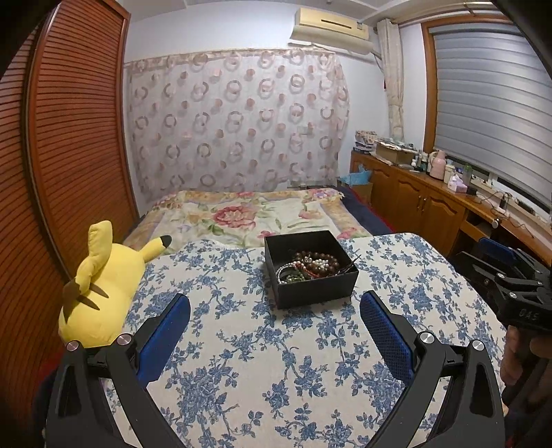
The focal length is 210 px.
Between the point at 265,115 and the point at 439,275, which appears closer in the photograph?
the point at 439,275

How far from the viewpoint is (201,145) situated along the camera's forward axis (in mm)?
1872

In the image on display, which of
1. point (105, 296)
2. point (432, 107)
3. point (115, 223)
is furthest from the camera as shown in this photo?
point (432, 107)

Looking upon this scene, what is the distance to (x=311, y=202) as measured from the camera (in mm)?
1369

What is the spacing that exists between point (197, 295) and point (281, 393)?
20.9 centimetres

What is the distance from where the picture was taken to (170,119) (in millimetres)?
1658

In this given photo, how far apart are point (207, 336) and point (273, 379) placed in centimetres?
11.0

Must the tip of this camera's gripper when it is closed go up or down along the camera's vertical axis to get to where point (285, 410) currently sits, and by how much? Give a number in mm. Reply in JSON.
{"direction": "down", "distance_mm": 163}

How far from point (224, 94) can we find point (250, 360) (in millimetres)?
2130

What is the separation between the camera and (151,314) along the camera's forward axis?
28.6cm

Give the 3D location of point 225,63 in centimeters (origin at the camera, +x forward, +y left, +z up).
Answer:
(150.6, 48.5, 164.7)

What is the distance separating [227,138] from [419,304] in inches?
80.79

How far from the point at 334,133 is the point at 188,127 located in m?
1.49

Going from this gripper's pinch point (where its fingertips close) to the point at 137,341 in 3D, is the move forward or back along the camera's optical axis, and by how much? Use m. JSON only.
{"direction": "back", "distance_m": 0.067}

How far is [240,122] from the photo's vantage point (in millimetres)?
1847

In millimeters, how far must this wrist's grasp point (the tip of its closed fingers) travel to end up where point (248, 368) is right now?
168

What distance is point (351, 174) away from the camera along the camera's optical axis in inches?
72.89

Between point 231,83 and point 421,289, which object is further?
point 231,83

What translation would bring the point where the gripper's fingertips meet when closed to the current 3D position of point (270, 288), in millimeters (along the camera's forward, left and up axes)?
(220, 8, -57)

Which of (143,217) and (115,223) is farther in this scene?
(143,217)

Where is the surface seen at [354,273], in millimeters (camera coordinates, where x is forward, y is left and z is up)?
(301, -118, -58)

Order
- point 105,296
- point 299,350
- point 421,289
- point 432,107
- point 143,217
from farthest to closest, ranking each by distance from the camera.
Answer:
point 432,107, point 143,217, point 105,296, point 421,289, point 299,350

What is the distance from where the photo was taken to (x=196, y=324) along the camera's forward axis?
0.923ft

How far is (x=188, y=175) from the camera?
1984 millimetres

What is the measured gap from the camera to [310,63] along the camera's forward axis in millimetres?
1617

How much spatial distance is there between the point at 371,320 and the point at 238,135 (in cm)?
211.8

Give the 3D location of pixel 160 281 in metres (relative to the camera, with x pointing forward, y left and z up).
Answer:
(0.355, 0.220, -0.088)
